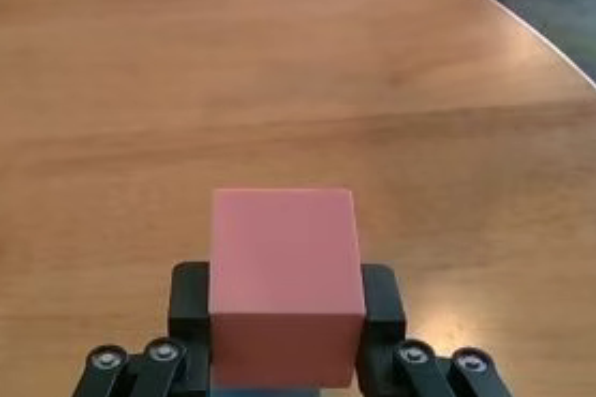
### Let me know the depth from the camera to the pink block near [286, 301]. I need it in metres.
0.153 m

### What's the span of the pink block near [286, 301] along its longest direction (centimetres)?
3.9 cm

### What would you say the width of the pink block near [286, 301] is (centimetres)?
2.8 cm

